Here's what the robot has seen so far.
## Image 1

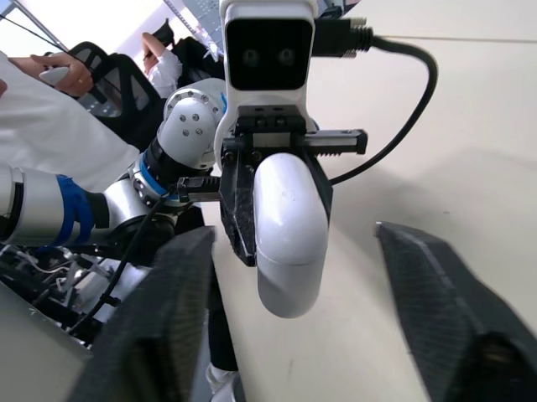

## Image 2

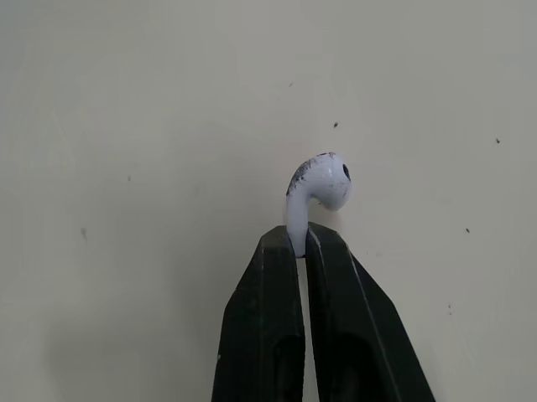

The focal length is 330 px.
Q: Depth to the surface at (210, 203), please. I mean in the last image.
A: About 11 centimeters from the camera.
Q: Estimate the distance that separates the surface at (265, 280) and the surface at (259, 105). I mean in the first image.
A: Looks like 12 centimeters.
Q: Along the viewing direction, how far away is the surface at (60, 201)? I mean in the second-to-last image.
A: About 29 centimeters.
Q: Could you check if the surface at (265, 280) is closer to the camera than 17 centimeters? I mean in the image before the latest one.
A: Yep
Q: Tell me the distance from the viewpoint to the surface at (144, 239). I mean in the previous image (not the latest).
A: Looks like 32 centimeters.
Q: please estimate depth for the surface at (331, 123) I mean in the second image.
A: It's 12 centimeters away.
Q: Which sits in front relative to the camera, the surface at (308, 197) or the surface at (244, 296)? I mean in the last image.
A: The surface at (244, 296), by the look of it.
